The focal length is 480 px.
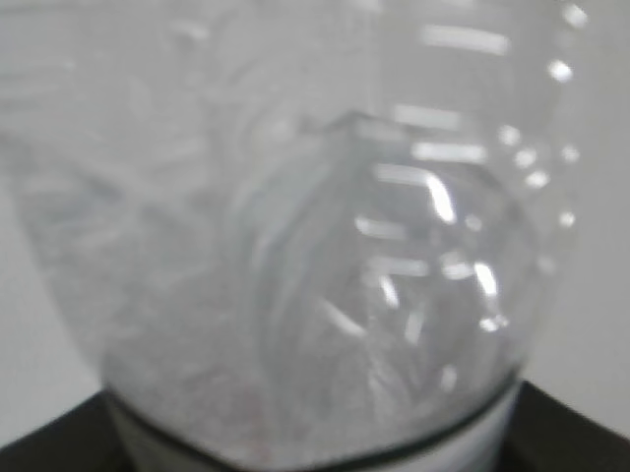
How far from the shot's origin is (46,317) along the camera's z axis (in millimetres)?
251

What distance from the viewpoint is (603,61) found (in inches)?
15.16

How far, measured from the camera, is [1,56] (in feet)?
0.737

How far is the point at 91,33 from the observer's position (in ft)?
0.921

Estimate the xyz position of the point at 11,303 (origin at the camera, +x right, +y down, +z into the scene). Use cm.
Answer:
(-14.5, 4.0, 23.1)

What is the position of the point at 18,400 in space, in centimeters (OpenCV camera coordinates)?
(-14.5, 8.8, 23.5)

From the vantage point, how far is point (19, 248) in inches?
9.25

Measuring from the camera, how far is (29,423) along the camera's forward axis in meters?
0.241

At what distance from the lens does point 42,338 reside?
0.250 metres

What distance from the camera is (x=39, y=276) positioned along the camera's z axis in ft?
0.811

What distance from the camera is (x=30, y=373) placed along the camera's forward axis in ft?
0.796
